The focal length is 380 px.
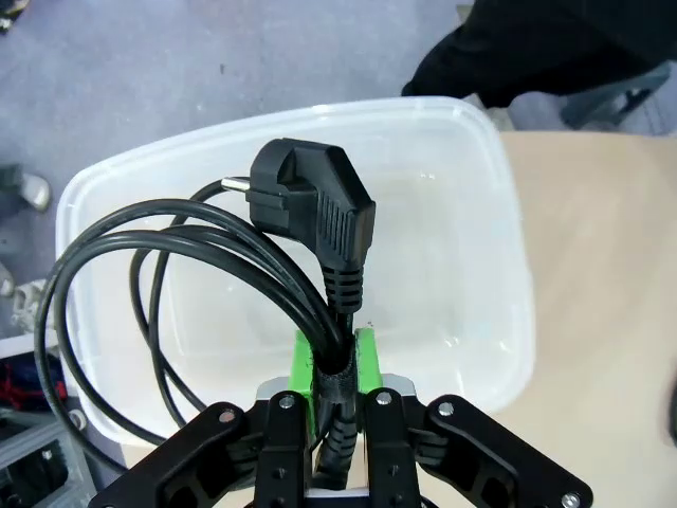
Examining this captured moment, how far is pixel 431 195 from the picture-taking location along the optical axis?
0.329 metres

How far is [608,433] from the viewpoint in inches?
12.98

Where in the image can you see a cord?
(160,243)

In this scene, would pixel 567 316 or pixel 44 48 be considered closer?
pixel 567 316

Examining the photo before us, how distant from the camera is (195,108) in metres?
1.273

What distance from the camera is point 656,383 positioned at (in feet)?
1.078

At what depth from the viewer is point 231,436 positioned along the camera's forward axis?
0.096 metres

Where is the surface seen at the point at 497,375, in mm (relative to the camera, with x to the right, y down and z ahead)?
(110, 78, 239)

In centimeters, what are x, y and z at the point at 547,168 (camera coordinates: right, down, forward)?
(21.5, -9.4, 34.3)

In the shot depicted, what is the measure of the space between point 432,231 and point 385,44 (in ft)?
3.918

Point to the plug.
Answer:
(318, 206)

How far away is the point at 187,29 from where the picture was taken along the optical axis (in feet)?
4.236

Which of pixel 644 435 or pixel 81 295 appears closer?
pixel 81 295

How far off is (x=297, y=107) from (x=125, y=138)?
2.260 feet

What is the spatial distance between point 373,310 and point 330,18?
1.332 meters

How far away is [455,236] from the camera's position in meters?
0.321

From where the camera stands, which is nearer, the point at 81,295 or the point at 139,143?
the point at 81,295

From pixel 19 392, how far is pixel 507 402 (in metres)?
1.726

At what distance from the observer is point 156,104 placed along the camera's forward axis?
50.50 inches
